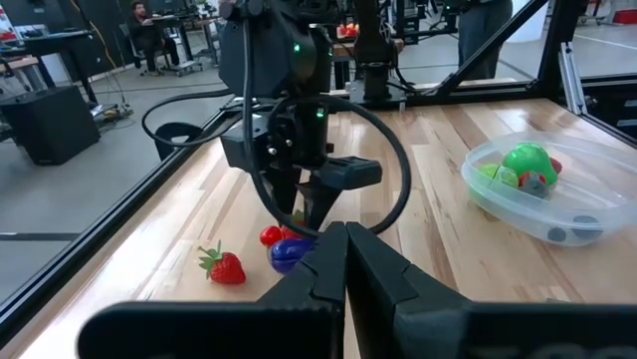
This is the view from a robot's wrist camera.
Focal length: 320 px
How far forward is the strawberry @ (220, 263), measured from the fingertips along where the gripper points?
17.7 cm
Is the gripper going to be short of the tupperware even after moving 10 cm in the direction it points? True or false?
true
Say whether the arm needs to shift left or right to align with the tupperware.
right
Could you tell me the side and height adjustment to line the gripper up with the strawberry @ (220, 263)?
left 11.1 cm, then down 12.9 cm
